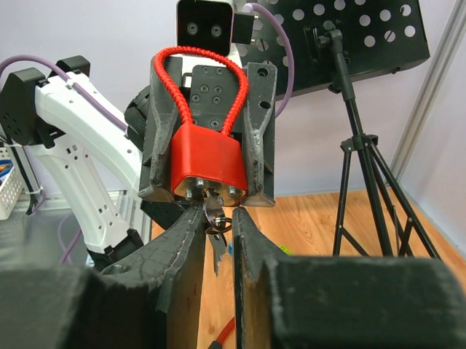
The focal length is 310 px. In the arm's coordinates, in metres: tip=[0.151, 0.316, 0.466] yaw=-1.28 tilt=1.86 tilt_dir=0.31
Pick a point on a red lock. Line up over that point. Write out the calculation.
Red lock: pixel (207, 154)
Where the gripper would land: (218, 210)
Gap right in the picture ≈ -0.006 m
Gap up in the picture ≈ 0.004 m
Picture right, in the arm's axes = (cos(yaw), sin(yaw)) = (cos(-1.28), sin(-1.28)) = (0.287, -0.958)
Picture up, in the arm's axes = (-sin(yaw), cos(yaw)) = (0.958, 0.287)
Move = gap right × picture right + gap up × picture up = -0.006 × (0.287, -0.958) + 0.004 × (0.958, 0.287) = (0.002, 0.007) m
Target = tip + move = (0.151, 0.316) + (0.002, 0.007) = (0.153, 0.323) m
Length of the move = √(0.002² + 0.007²) = 0.007 m
Lined up before the move (within 0.02 m)? 0.007 < 0.02, so yes
